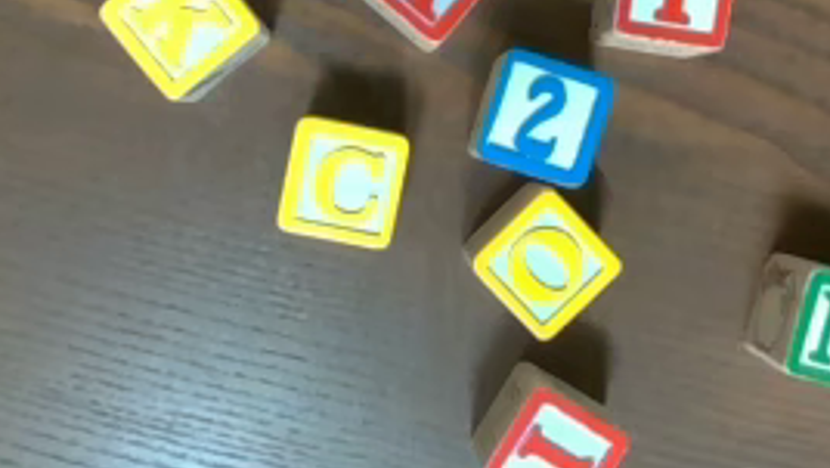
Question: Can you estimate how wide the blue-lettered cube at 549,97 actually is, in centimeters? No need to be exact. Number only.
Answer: 3

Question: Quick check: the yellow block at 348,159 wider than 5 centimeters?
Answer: no

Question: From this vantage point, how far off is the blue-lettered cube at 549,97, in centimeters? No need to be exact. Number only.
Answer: 26

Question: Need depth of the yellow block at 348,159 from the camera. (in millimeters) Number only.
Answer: 258

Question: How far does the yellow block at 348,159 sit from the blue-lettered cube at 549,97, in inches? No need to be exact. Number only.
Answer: 2

